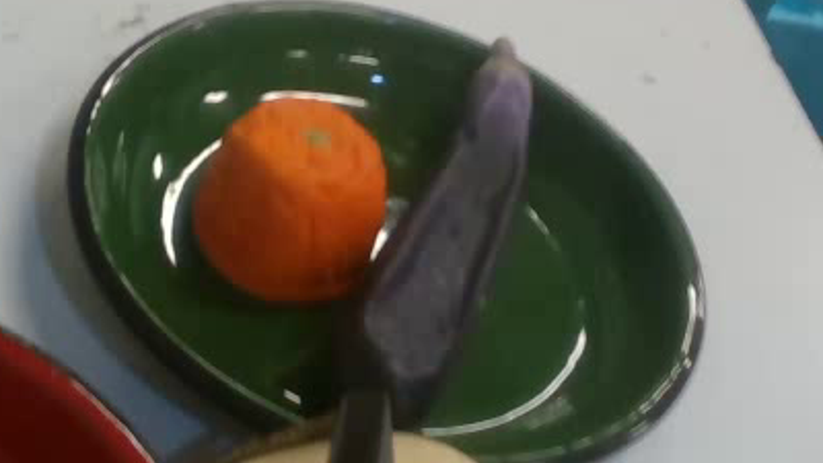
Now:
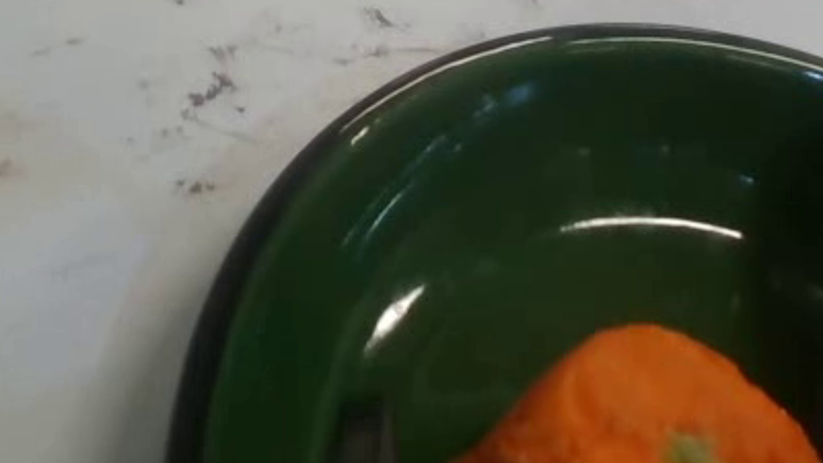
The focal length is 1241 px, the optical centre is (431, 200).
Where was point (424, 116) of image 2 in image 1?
[236, 26]
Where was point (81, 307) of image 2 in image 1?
[48, 98]
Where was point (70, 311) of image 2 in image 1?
[43, 98]
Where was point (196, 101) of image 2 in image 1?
[124, 26]
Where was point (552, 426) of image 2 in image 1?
[253, 120]
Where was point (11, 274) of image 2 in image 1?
[15, 79]
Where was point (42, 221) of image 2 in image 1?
[34, 61]
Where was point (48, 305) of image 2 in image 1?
[32, 94]
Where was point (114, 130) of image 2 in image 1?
[78, 31]
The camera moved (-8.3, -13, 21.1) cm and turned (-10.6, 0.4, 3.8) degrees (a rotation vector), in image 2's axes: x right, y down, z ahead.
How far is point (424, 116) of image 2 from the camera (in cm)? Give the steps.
Match in image 1: (236, 26)
Lens distortion: small
Without the rotation = (236, 26) rotated by (10.6, -0.4, -3.8) degrees = (199, -203)
Parallax in y = -203 - 116 = -319 px
Pixels from centre = -203 - 200 = -403 px
Depth = (focal length * move down - pixels from centre * move ahead) / parallax = (1241 * (-13) - (-403) * 21.1) / (-319) = (-16133 - (-8503.3)) / (-319) = -7629.7 / (-319) = 23.9 cm
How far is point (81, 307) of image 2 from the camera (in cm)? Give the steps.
Match in image 1: (48, 98)
Lens distortion: small
Without the rotation = (48, 98) rotated by (10.6, -0.4, -3.8) degrees = (12, -113)
Parallax in y = -113 - 307 = -420 px
Pixels from centre = -113 - 200 = -313 px
Depth = (focal length * move down - pixels from centre * move ahead) / parallax = (1241 * (-13) - (-313) * 21.1) / (-420) = (-16133 - (-6604.3)) / (-420) = -9528.7 / (-420) = 22.7 cm
